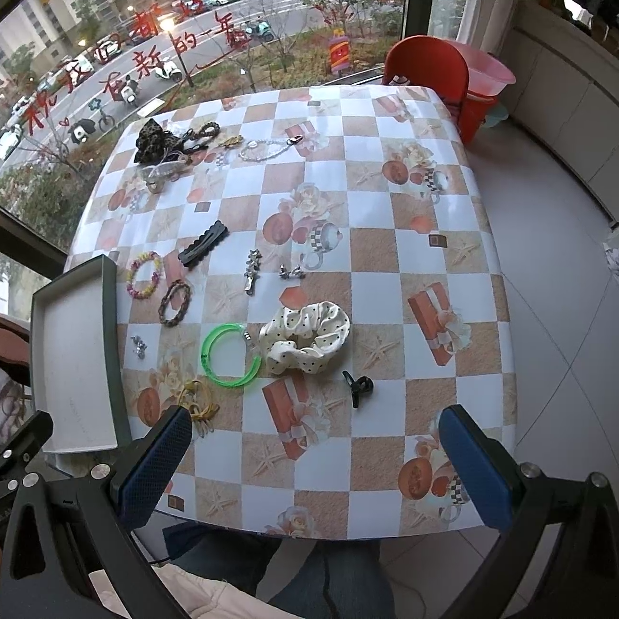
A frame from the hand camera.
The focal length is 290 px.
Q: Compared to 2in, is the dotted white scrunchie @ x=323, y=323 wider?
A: yes
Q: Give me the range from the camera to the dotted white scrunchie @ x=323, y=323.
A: 12.9in
